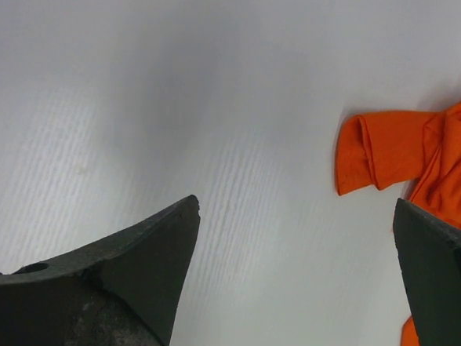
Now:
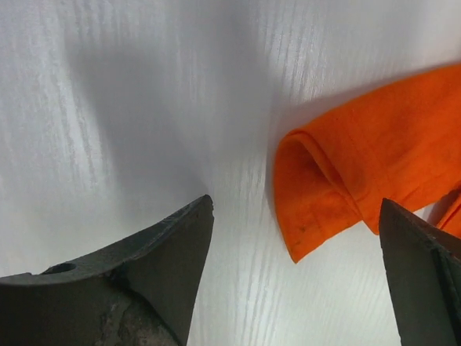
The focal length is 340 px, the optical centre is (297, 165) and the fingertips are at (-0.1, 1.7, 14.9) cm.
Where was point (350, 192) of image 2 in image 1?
[374, 156]
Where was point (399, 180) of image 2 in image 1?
[394, 159]
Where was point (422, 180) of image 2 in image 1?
[403, 163]
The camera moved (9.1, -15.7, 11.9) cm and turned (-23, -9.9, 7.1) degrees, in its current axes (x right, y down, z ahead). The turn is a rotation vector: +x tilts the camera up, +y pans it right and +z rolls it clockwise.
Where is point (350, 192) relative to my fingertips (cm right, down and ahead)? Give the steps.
In image 1: (374, 156)
Lens distortion: small
Without the rotation = (374, 156) rotated by (23, 9.9, -7.1) degrees = (440, -11)
Parallax in y = -11 - 192 = -203 px
Pixels from centre = -11 - 165 = -176 px
Depth = (focal length * move down - pixels from centre * move ahead) / parallax = (340 * (-15.7) - (-176) * 11.9) / (-203) = (-5338 - (-2094.4)) / (-203) = -3243.6 / (-203) = 16.0 cm
Right of the camera = (x - centre x) * depth / focal length = (350 - 297) * 16.0 / 340 = 2.5 cm
Down from the camera = (y - centre y) * depth / focal length = (192 - 165) * 16.0 / 340 = 1.3 cm
Offset = (right, down, depth) - fingertips = (2.5, 1.3, 16.0) - (-0.1, 1.7, 14.9) = (2.6, -0.4, 1.1) cm
Between the fingers? maybe
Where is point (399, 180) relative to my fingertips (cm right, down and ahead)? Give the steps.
In image 1: (394, 159)
Lens distortion: small
Without the rotation = (394, 159) rotated by (23, 9.9, -7.1) degrees = (465, -12)
Parallax in y = -12 - 180 = -192 px
Pixels from centre = -12 - 165 = -177 px
Depth = (focal length * move down - pixels from centre * move ahead) / parallax = (340 * (-15.7) - (-177) * 11.9) / (-192) = (-5338 - (-2106.3)) / (-192) = -3231.7 / (-192) = 16.8 cm
Right of the camera = (x - centre x) * depth / focal length = (399 - 297) * 16.8 / 340 = 5.0 cm
Down from the camera = (y - centre y) * depth / focal length = (180 - 165) * 16.8 / 340 = 0.7 cm
Offset = (right, down, depth) - fingertips = (5.0, 0.7, 16.8) - (-0.1, 1.7, 14.9) = (5.1, -1.0, 1.9) cm
Between the fingers? no
